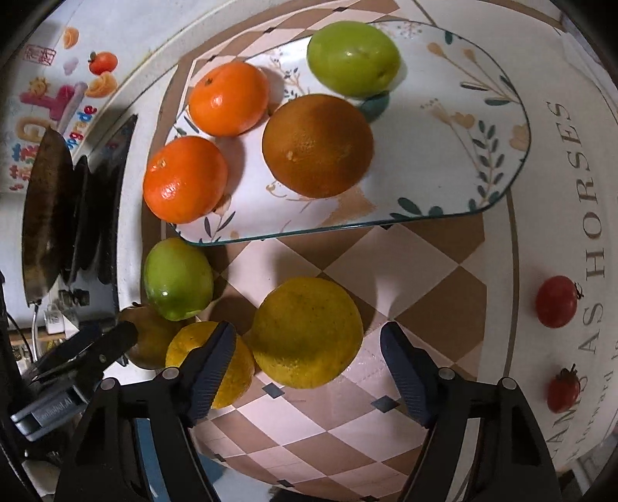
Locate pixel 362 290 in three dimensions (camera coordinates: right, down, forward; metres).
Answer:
(0.032, 0.016, 0.138)

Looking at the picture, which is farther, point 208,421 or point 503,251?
point 208,421

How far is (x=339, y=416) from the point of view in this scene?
0.141 metres

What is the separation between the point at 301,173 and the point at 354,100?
0.084 metres

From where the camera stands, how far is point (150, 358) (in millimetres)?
149

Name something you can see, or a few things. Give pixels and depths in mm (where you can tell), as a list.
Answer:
- green apple (177,278): 139 mm
- green fruit (353,58)
- floral plate (456,162): 107 mm

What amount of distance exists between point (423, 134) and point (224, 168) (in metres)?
0.129

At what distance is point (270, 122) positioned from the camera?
9.6 centimetres

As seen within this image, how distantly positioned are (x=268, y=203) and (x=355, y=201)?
5.8 centimetres

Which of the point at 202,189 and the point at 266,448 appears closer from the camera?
the point at 202,189

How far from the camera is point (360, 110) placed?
0.129 meters

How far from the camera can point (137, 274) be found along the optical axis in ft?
0.752

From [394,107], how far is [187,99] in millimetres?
234

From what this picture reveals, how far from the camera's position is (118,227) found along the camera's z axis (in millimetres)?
256

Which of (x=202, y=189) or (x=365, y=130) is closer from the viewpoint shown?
(x=365, y=130)

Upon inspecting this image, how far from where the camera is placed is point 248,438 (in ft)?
0.562

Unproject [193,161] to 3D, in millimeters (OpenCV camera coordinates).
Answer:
(-69, -61, 124)

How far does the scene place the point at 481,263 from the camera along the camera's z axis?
0.364 feet
